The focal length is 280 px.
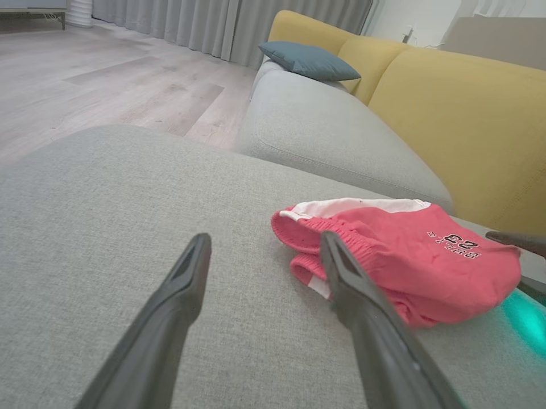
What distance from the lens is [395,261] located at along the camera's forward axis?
20.0cm

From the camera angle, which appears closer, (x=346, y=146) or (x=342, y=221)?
(x=342, y=221)

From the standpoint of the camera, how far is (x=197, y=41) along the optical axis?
332.9 centimetres

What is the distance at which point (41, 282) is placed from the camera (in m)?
0.174

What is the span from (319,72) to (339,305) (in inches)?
66.69

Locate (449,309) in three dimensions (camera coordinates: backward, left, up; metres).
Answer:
(-0.216, -0.139, -0.083)

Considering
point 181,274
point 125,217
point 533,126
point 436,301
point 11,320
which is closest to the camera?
point 181,274

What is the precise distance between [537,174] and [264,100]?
0.717 m

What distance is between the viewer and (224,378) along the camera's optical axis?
0.529 feet

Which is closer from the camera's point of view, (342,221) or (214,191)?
(342,221)

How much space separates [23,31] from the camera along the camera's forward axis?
195.4 cm

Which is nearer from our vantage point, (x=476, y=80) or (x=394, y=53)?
(x=476, y=80)

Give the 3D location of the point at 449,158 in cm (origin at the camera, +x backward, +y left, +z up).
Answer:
(-82.5, -51.4, 13.6)

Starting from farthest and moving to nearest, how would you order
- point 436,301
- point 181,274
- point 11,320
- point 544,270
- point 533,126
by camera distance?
point 533,126 → point 544,270 → point 436,301 → point 11,320 → point 181,274

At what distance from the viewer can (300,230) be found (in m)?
0.229

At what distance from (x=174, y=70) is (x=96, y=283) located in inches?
97.71

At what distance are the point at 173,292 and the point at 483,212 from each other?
0.805m

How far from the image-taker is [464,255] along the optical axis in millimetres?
306

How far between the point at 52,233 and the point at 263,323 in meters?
0.179

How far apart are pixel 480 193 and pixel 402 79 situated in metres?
0.789

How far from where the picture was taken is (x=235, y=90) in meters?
2.299

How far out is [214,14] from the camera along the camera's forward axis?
318.7 cm

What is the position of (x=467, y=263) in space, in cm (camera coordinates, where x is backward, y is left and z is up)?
(-28.0, -19.7, -6.0)
